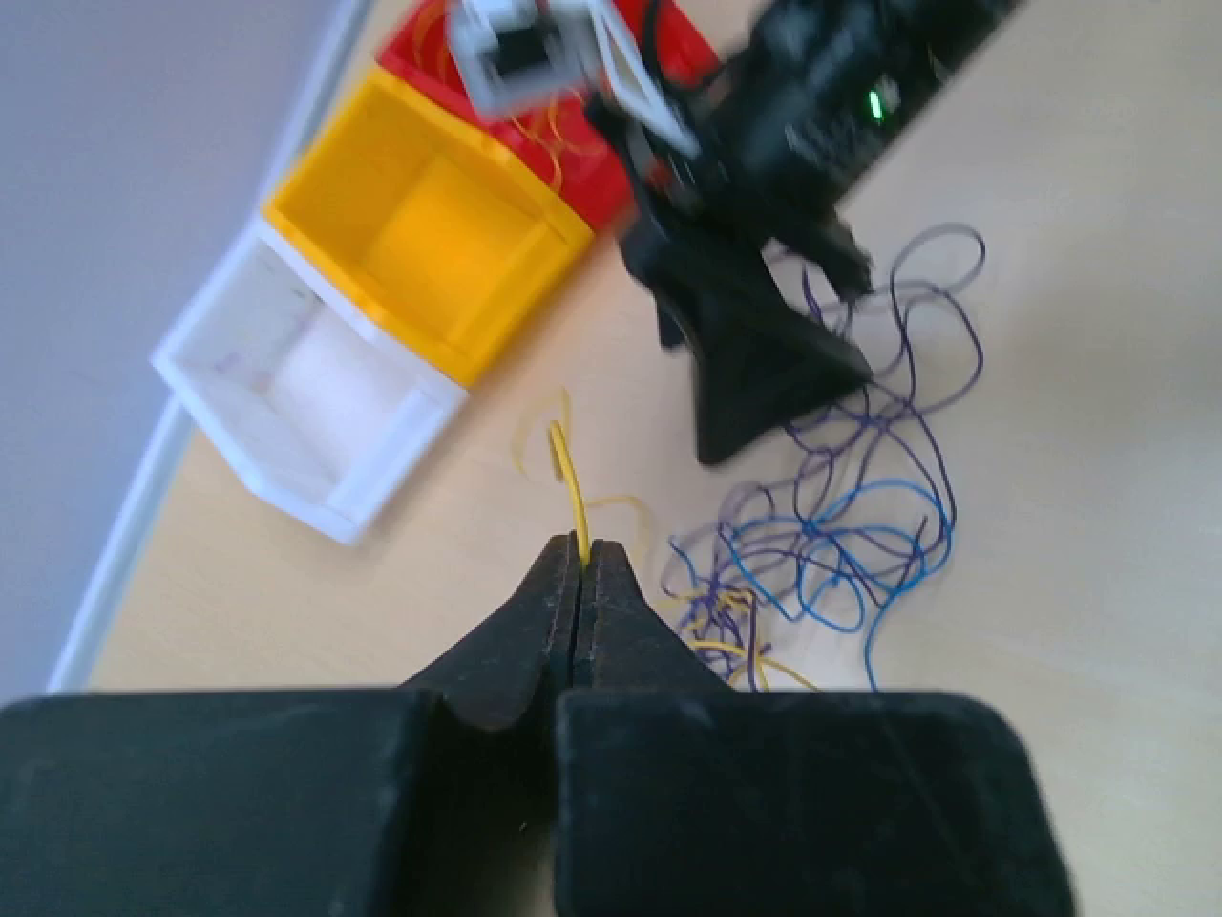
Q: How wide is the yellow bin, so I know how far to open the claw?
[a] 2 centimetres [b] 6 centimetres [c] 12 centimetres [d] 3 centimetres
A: c
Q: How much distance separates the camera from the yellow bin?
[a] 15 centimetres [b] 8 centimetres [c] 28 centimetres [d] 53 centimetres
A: d
